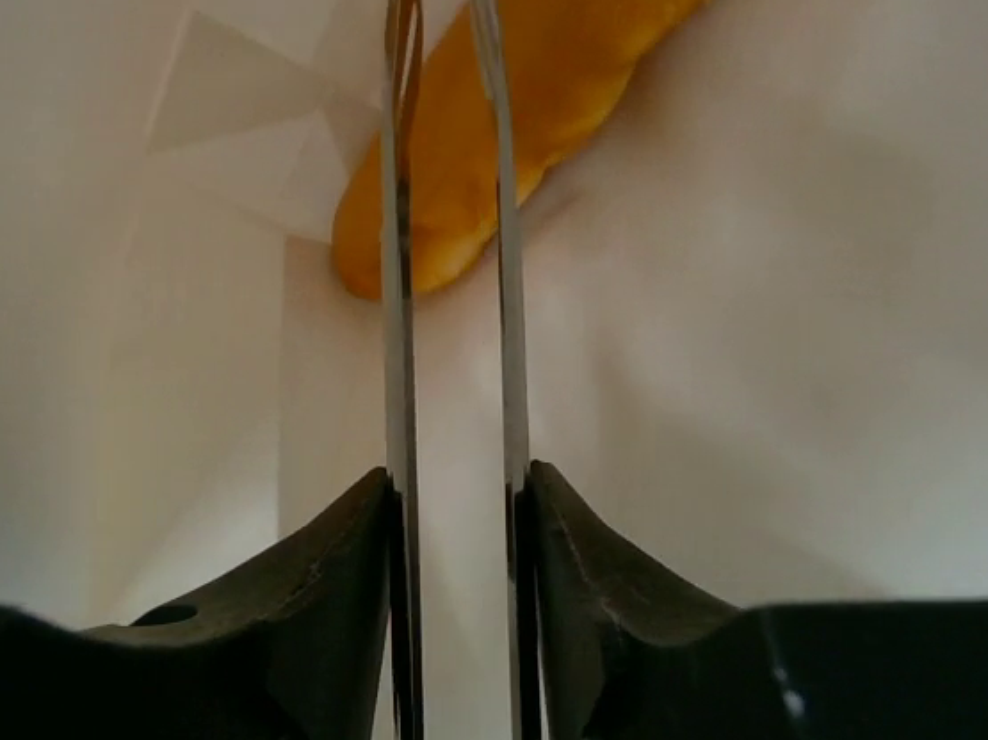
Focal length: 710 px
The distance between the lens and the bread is 23.7 cm.
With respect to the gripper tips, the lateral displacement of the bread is 4.4 cm to the right.
